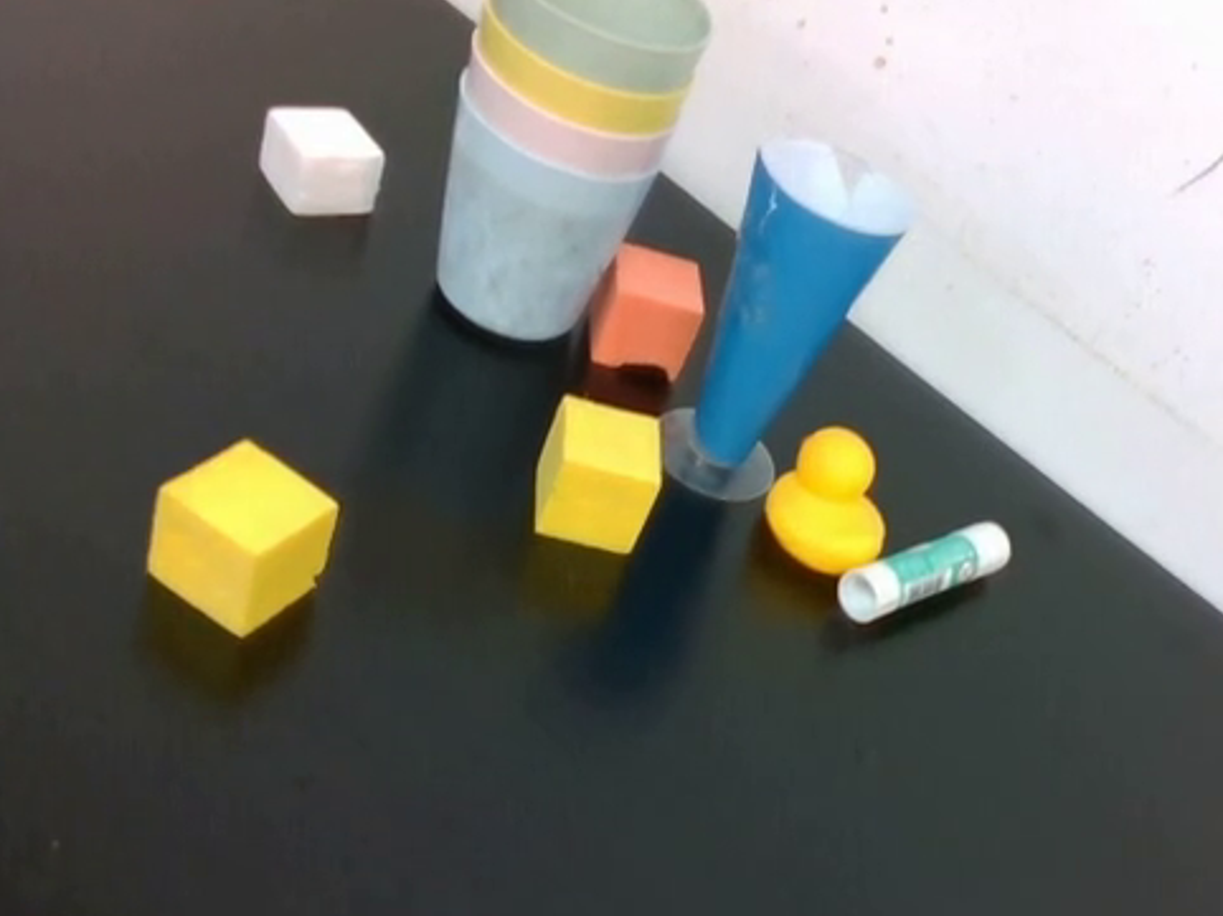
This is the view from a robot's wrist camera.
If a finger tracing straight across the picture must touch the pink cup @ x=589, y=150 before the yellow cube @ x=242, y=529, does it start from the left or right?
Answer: Right
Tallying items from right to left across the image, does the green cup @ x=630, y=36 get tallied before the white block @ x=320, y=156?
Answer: Yes
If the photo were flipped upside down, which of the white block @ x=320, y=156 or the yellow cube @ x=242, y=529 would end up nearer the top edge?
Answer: The yellow cube
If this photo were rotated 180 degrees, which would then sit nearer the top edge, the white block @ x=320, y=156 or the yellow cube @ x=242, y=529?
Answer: The yellow cube
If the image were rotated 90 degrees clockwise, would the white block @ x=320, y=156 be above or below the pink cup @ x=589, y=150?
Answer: Above
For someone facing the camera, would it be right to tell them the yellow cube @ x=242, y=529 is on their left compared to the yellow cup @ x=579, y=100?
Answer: No
